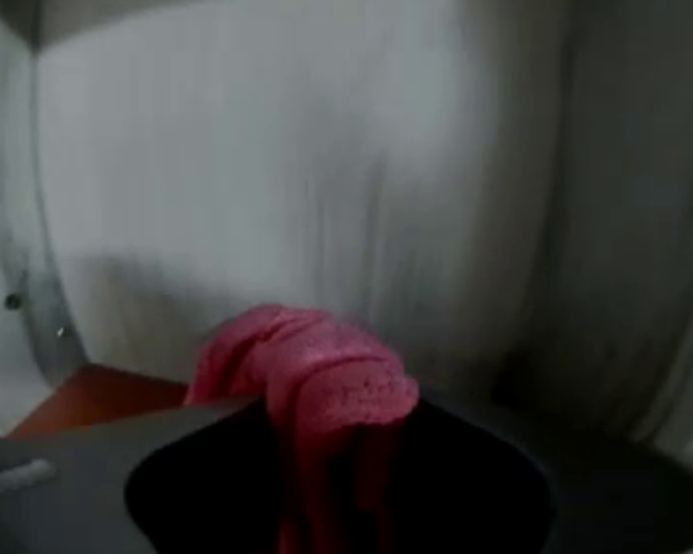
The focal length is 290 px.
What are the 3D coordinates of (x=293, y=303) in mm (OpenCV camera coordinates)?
(-24, 12, 132)

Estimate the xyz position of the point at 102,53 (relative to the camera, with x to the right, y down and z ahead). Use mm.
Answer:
(-109, -95, 85)

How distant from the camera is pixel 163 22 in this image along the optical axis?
81 millimetres

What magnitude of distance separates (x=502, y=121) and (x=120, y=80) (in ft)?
0.52

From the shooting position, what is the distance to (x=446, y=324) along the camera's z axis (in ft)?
0.43

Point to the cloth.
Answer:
(315, 381)

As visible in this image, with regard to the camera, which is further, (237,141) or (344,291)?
(344,291)

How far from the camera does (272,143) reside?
0.336ft

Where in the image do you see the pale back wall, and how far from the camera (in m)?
(301, 127), 0.100 m

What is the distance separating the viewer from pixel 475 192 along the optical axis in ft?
0.34

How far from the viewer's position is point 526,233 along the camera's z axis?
108mm

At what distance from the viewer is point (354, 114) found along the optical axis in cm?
9.6

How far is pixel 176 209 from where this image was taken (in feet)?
0.38

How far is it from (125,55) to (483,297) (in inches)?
7.40

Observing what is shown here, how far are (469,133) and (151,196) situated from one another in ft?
0.44

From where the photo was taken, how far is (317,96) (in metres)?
0.09

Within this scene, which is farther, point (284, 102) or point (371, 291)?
point (371, 291)

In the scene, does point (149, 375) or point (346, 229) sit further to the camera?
point (149, 375)

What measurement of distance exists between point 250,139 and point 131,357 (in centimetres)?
14.8
